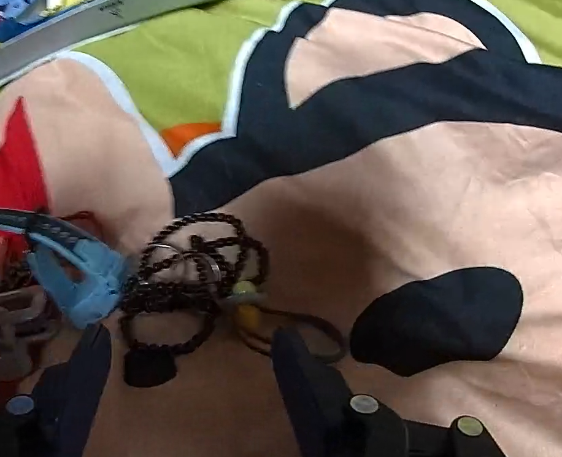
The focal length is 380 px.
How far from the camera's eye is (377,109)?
220 mm

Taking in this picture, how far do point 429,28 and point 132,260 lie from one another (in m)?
0.28

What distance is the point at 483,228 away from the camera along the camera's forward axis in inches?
7.26

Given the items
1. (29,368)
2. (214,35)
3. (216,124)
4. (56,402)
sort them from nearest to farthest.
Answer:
(56,402) < (29,368) < (216,124) < (214,35)

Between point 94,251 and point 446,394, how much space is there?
0.19 meters

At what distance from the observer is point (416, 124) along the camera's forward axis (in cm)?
21.2

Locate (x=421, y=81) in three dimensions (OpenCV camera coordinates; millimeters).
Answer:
(97, -94, 224)

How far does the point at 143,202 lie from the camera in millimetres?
252

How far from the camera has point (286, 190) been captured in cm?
22.0

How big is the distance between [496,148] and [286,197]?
0.435 feet

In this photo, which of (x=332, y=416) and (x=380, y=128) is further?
(x=380, y=128)

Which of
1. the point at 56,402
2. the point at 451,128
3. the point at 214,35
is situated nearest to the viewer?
the point at 56,402

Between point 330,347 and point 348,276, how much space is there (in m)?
0.04

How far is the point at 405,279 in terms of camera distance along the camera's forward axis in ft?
0.66

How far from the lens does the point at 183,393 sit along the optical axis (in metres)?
0.15

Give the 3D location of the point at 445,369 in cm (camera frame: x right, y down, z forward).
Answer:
(7.3, 5.8, 14.4)

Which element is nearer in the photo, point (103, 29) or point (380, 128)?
point (380, 128)

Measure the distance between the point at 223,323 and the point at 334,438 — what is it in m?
0.12

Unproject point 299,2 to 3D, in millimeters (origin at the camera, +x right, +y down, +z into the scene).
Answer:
(25, -186, 275)

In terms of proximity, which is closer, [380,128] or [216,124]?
[380,128]

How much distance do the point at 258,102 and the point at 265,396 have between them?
0.18m

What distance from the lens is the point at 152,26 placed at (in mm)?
296

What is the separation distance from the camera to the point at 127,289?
7.69 inches
